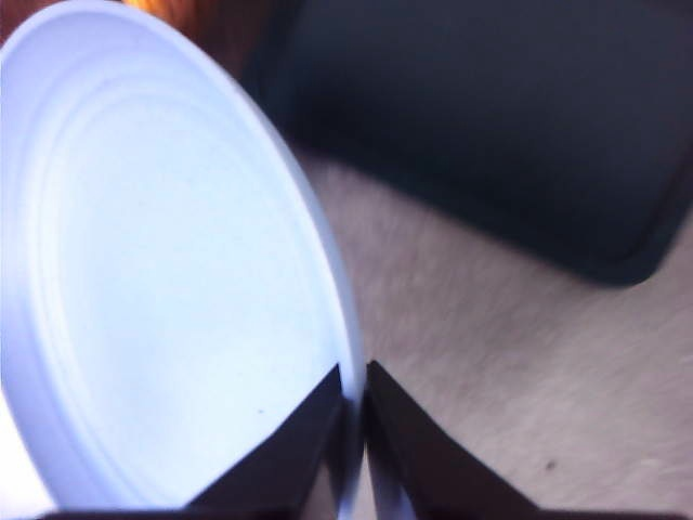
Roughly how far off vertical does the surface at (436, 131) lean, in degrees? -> 90 deg
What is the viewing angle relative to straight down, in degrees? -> 17 deg
